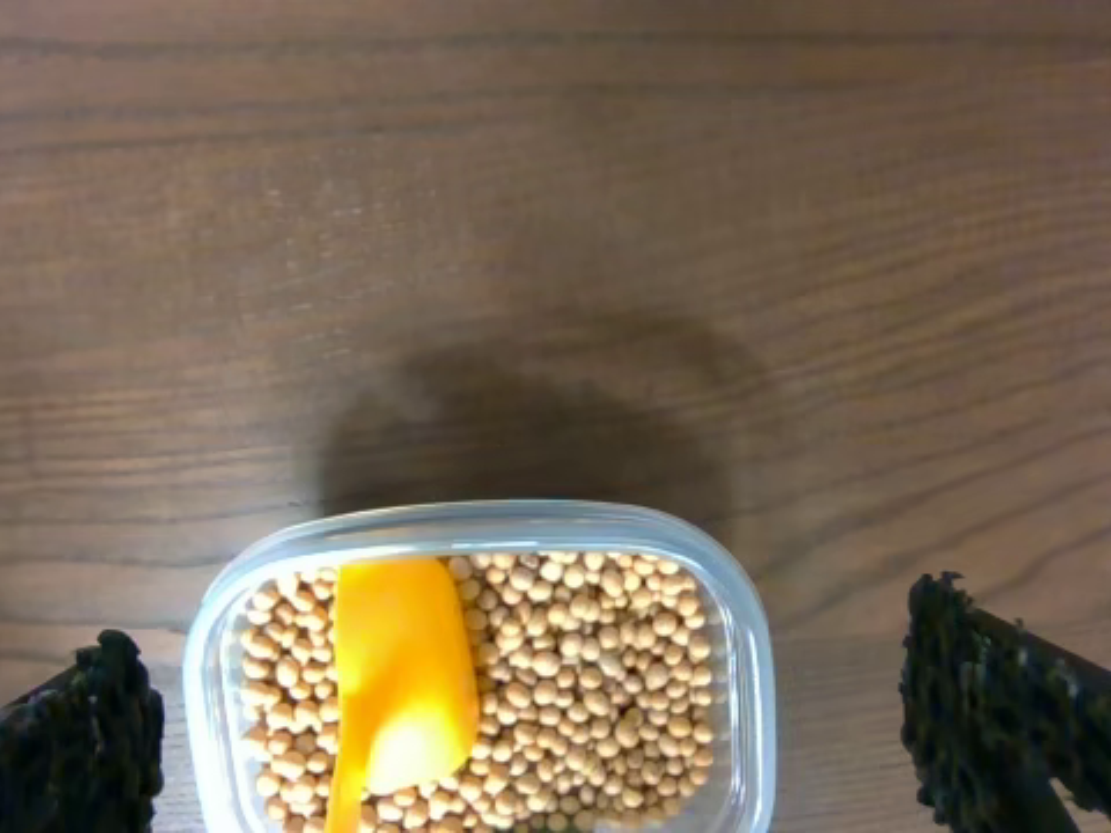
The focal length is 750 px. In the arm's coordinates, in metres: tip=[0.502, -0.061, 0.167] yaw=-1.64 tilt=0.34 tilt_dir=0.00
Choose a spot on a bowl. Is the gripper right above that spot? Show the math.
Bowl: pixel (433, 531)
Going straight down, the gripper lands at: (513, 509)
Gap right in the picture ≈ -0.022 m
Gap up in the picture ≈ -0.006 m
Picture right, in the arm's axes = (cos(yaw), sin(yaw)) = (cos(-1.64), sin(-1.64)) = (-0.069, -0.998)
Picture up, in the arm's axes = (-sin(yaw), cos(yaw)) = (0.998, -0.069)
Move = gap right · picture right + gap up · picture up = -0.022 · (-0.069, -0.998) + (-0.006) · (0.998, -0.069) = (-0.004, 0.022) m
Target = tip + move = (0.502, -0.061) + (-0.004, 0.022) = (0.498, -0.039) m
Length of the move = √((-0.004)² + 0.022²) = 0.022 m
Lined up (within 0.02 m)? 0.022 ≥ 0.02, so no
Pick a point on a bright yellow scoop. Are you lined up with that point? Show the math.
Bright yellow scoop: pixel (403, 660)
Going straight down, the gripper lands at: (513, 509)
Gap right in the picture ≈ -0.028 m
Gap up in the picture ≈ -0.038 m
Picture right, in the arm's axes = (cos(yaw), sin(yaw)) = (cos(-1.64), sin(-1.64)) = (-0.069, -0.998)
Picture up, in the arm's axes = (-sin(yaw), cos(yaw)) = (0.998, -0.069)
Move = gap right · picture right + gap up · picture up = -0.028 · (-0.069, -0.998) + (-0.038) · (0.998, -0.069) = (-0.036, 0.031) m
Target = tip + move = (0.502, -0.061) + (-0.036, 0.031) = (0.466, -0.030) m
Length of the move = √((-0.036)² + 0.031²) = 0.048 m
Lined up (within 0.02 m)? 0.048 ≥ 0.02, so no
